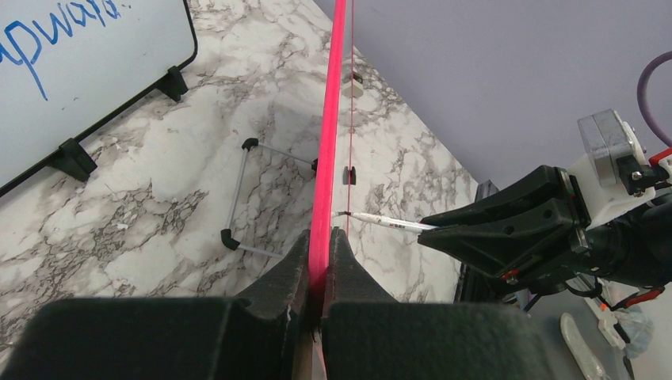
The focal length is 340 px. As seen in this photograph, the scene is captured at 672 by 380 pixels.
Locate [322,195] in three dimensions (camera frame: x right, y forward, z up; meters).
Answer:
(-0.006, 0.116, 0.000)

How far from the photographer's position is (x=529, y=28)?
25.84 inches

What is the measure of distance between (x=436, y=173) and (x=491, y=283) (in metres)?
0.24

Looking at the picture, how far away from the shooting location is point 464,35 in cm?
70.9

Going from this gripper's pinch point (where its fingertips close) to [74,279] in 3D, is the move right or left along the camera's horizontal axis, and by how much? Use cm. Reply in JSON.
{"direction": "left", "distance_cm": 20.3}

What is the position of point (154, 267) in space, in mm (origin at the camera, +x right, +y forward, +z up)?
(-167, 309, -67)

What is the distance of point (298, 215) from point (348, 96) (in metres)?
0.31

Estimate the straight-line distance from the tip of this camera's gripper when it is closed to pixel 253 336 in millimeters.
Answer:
108

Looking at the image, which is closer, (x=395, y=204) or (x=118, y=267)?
(x=118, y=267)

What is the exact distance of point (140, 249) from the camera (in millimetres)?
308

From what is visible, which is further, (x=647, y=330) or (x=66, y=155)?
(x=647, y=330)

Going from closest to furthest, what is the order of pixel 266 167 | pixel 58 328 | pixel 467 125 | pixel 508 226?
1. pixel 58 328
2. pixel 508 226
3. pixel 266 167
4. pixel 467 125

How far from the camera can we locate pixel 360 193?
1.770 feet

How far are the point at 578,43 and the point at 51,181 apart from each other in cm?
82.6

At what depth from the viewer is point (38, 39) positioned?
0.25 meters

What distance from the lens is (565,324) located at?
703 millimetres

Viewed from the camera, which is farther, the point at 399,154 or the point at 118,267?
the point at 399,154

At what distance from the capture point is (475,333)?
0.104 feet

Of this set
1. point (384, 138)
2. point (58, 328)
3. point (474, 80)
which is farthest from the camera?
point (474, 80)

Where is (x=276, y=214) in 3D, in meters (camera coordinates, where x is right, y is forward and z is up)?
(-0.077, 0.420, -0.025)

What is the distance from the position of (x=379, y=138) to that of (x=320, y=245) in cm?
56.0

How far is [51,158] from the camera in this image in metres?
0.29

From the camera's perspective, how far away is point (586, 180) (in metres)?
0.27

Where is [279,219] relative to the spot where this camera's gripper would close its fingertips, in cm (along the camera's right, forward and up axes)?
(-6.6, 27.0, -1.3)

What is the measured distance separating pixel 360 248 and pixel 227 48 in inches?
13.98

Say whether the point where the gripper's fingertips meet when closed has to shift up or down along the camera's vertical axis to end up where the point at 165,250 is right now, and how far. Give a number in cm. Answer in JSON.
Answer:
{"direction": "down", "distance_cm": 3.5}

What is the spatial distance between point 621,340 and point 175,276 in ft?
3.35
